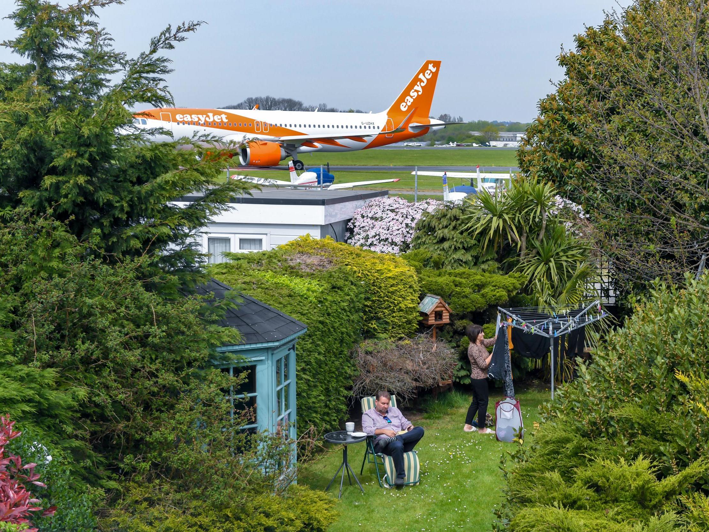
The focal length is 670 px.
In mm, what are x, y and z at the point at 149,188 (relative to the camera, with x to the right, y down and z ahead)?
(-1720, -652, 5613)

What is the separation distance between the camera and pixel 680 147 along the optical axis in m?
10.3

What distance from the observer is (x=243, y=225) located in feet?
46.2

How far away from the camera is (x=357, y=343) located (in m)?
10.1

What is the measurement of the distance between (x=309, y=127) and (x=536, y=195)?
107ft

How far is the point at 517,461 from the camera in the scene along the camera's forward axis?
15.0ft

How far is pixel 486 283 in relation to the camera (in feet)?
38.1

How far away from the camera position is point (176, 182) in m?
5.74

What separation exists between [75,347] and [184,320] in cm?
86

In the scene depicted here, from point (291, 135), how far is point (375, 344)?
33588mm

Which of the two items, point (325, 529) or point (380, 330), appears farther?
point (380, 330)

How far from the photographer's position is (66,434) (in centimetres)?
446

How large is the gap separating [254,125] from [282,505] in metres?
35.9

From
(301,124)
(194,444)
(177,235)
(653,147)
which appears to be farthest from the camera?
(301,124)

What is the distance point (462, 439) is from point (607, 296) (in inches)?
209

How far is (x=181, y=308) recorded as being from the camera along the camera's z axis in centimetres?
533

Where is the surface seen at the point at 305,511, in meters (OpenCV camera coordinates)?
(-0.39, 1.96, 5.34)

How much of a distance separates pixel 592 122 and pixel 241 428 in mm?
8712

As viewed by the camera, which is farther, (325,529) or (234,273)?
(234,273)

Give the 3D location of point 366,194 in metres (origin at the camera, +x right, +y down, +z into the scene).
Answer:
(0.31, -1.83, 17.09)

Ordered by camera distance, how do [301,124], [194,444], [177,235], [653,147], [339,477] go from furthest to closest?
[301,124]
[653,147]
[339,477]
[177,235]
[194,444]

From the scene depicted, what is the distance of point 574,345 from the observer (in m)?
10.8

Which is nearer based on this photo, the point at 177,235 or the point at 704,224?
the point at 177,235
